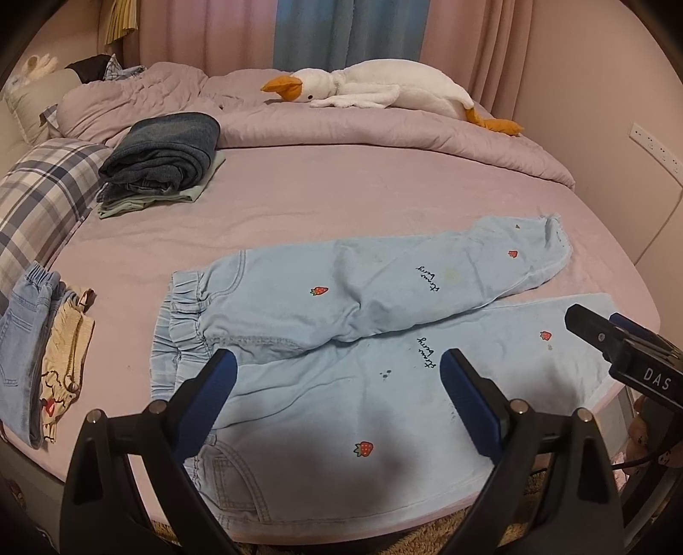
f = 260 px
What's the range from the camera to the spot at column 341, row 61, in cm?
approximately 97 cm
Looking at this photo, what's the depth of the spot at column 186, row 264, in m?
approximately 0.28 m
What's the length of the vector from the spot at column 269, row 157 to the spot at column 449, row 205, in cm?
approximately 37 cm
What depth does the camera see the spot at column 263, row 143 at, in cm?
approximately 52 cm
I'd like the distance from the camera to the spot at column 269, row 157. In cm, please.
approximately 50 cm
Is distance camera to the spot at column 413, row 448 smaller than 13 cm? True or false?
false
